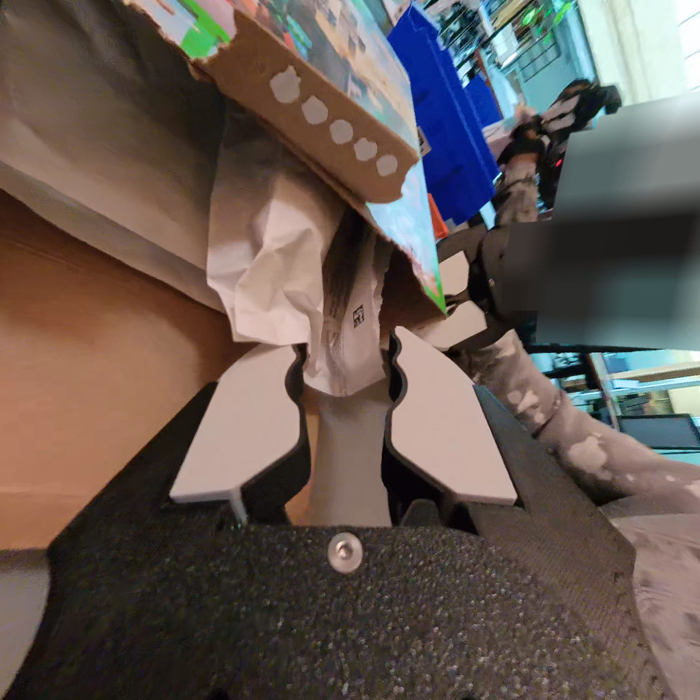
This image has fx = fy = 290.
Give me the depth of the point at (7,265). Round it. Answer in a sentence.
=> The point at (7,265) appears at a camera distance of 0.11 meters.
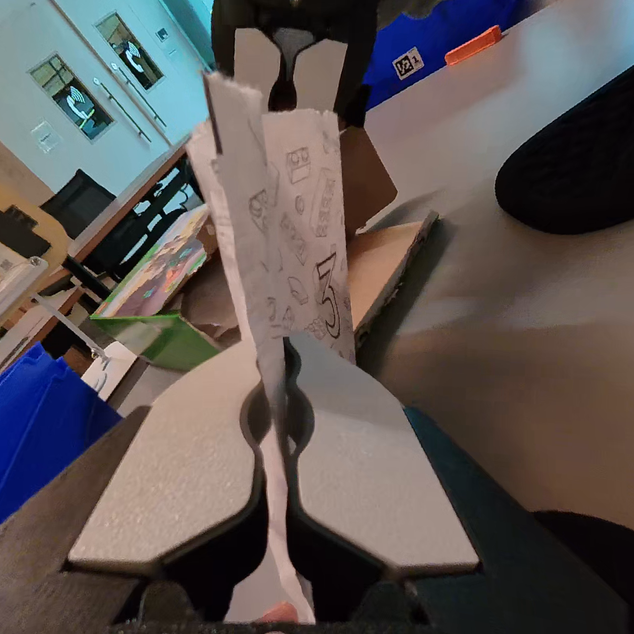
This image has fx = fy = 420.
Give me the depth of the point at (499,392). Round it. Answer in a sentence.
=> The point at (499,392) appears at a camera distance of 0.22 meters.
